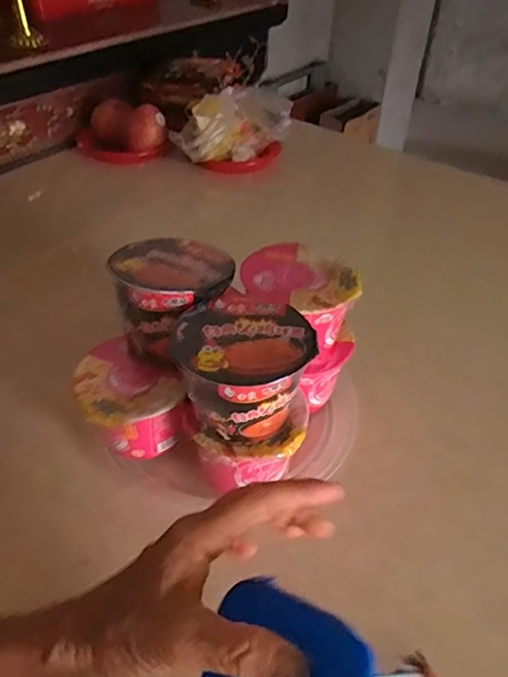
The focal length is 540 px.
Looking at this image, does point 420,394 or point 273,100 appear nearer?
point 420,394

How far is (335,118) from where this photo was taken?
8.023ft

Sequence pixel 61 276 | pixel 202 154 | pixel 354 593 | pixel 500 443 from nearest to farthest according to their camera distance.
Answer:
1. pixel 354 593
2. pixel 500 443
3. pixel 202 154
4. pixel 61 276

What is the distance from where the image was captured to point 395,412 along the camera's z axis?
0.533 metres

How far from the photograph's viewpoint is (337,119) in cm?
245.1

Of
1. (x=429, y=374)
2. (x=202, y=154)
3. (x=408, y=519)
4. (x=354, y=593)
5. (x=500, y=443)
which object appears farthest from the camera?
(x=202, y=154)

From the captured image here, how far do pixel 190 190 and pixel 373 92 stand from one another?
73.38 inches

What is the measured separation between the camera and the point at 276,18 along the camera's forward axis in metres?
1.256

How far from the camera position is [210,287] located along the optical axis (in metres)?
0.411

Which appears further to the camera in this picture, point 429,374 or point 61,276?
point 61,276

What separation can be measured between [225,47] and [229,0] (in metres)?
0.153

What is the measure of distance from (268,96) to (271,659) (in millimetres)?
864

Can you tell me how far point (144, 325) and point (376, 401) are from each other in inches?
9.80

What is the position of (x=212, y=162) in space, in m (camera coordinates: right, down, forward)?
(-0.070, -0.294, 0.900)

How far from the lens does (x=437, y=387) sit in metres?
0.566

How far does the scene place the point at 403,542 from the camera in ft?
1.407

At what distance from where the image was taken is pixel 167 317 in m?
0.410

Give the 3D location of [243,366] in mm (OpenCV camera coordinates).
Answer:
(-7, 18, 359)

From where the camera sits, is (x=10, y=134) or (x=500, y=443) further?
(x=10, y=134)

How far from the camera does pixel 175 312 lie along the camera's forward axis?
0.408 meters

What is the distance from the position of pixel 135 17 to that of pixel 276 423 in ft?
3.587

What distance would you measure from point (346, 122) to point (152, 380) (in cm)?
228.6

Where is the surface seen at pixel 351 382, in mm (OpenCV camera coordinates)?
(100, 45, 551)
